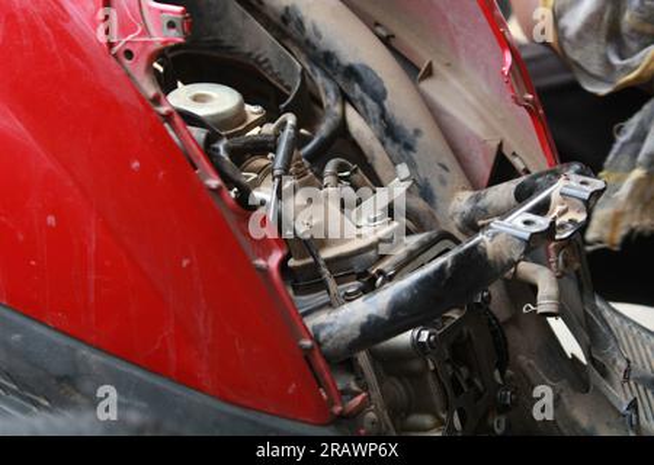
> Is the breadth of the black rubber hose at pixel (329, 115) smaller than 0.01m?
No.
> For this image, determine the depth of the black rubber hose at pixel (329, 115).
Somewhere near 1.51m.
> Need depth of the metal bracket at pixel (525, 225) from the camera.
1.12m or so.
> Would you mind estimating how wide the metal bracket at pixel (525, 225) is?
About 0.02m.
